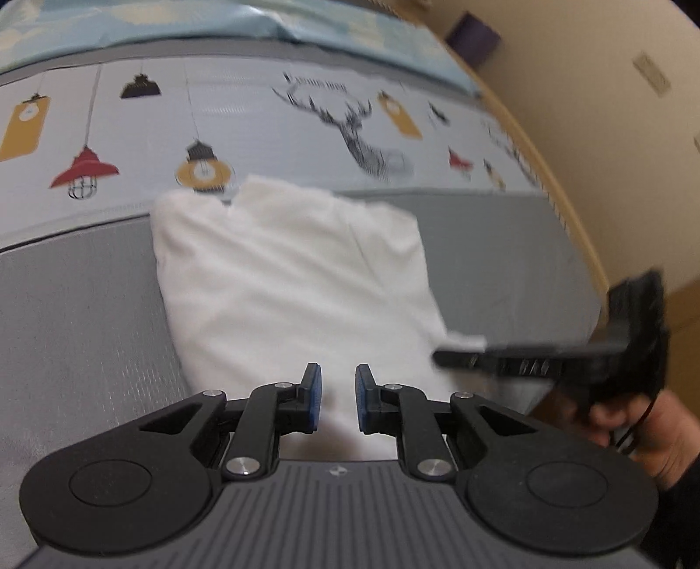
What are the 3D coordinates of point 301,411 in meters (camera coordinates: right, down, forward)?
(-0.013, 0.036, 0.097)

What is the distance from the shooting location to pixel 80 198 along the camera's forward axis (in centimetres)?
21.8

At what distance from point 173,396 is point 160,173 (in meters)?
0.212

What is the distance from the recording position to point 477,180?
57.7 cm

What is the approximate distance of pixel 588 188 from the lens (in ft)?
3.086

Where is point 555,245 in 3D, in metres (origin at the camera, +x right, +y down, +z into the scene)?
(0.520, -0.122, 0.668)

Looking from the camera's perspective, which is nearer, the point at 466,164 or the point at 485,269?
the point at 485,269

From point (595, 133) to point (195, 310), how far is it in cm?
138.8

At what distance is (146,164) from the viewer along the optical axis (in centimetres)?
26.5

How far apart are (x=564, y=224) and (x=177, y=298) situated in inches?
38.25

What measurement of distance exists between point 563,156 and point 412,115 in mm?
862

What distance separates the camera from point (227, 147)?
322mm

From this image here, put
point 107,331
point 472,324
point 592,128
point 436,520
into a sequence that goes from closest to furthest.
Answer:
point 436,520, point 107,331, point 472,324, point 592,128

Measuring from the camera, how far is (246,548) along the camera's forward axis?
0.039 metres

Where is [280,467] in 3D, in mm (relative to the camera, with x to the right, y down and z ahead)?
(-13, 36, 61)

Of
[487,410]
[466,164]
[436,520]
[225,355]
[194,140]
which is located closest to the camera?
[436,520]

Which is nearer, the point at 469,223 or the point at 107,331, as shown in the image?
the point at 107,331

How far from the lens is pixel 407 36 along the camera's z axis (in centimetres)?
77.1

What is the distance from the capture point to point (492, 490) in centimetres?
5.0

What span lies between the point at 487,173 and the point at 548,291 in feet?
0.911

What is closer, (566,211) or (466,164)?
(466,164)

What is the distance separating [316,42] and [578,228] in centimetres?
83.3

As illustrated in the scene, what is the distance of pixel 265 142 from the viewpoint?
35.2 centimetres
